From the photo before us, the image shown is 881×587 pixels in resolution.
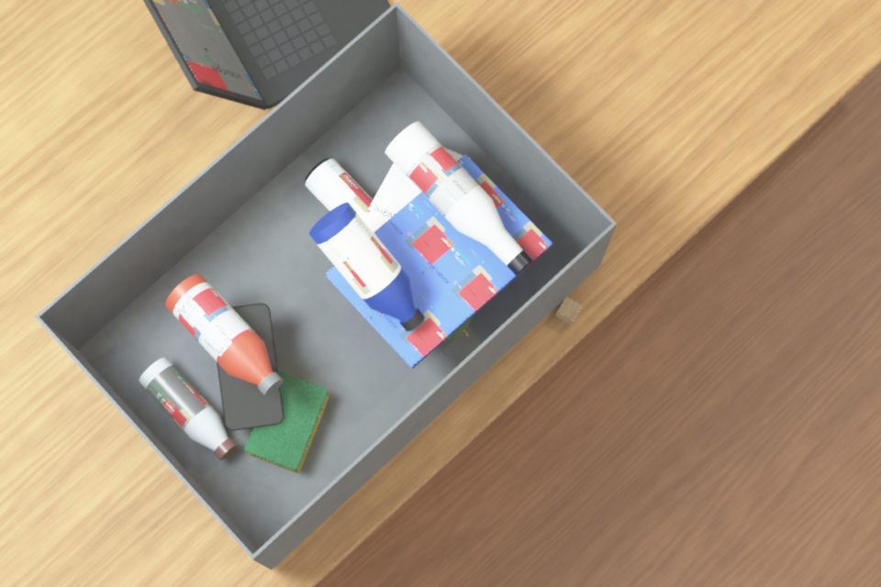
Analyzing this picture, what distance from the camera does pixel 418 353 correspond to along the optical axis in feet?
6.798

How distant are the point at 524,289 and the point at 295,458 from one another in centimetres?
38.4

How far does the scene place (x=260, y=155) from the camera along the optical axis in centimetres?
213.2

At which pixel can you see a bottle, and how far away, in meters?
(187, 406), 2.131 meters

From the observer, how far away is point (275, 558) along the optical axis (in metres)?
2.070

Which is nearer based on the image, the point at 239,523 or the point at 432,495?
the point at 239,523

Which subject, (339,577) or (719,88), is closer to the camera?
(719,88)

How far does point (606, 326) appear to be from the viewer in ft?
9.261

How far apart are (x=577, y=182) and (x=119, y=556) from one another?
31.31 inches

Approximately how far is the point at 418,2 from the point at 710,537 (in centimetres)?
104.7

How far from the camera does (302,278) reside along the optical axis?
2219mm

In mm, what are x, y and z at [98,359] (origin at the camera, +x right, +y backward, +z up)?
(-459, -2194, -89)

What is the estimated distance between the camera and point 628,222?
2.240m

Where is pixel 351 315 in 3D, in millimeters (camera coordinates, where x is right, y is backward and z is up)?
(-120, -2208, -29)

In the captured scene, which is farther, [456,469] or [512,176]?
[456,469]

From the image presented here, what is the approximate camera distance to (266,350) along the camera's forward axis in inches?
83.59

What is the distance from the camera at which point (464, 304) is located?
209.0cm

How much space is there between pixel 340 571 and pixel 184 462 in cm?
63.9
